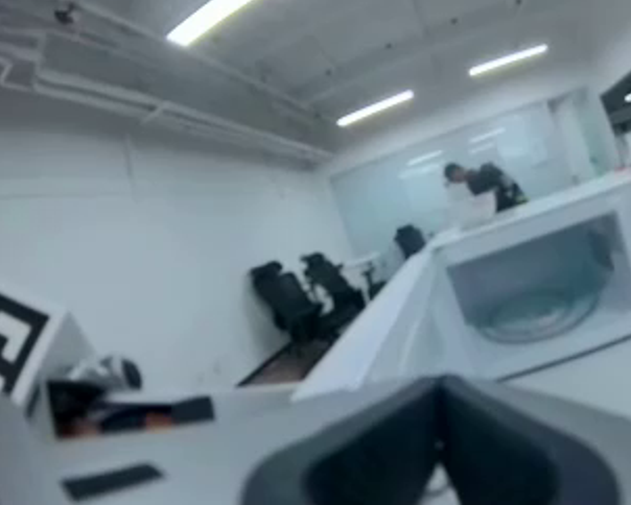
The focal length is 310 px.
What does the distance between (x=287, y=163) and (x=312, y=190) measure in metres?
0.71

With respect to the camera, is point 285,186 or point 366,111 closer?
point 366,111

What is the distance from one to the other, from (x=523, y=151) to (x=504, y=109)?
2.693 feet

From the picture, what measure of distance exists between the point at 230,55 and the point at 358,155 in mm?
2784

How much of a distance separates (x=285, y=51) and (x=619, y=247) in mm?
4712

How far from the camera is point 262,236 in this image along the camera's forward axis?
4443 millimetres

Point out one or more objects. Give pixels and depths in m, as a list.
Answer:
- microwave [588,261]: 0.473 m

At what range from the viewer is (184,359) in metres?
3.02

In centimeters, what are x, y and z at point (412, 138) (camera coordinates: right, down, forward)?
(162.6, -203.0, 515.6)

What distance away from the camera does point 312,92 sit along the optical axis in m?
5.02

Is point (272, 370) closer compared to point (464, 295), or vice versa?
point (464, 295)

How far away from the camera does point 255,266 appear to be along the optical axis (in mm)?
4183

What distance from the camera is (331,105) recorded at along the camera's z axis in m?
5.45

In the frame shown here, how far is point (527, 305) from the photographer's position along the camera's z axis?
545 mm

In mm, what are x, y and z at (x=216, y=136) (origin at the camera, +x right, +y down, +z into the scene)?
(-1249, -1351, 3834)

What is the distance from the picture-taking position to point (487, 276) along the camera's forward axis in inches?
25.05

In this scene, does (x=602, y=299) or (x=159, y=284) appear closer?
(x=602, y=299)

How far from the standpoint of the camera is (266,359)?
3.79 m
